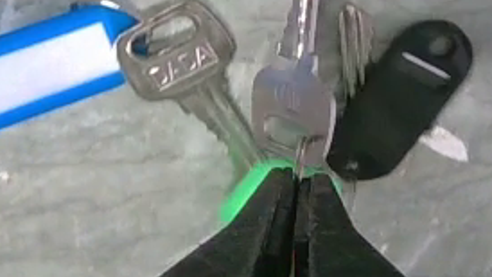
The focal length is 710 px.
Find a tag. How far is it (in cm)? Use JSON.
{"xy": [13, 78], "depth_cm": 15.4}
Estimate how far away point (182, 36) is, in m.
0.16
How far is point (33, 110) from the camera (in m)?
0.16
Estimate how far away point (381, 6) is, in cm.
16.4
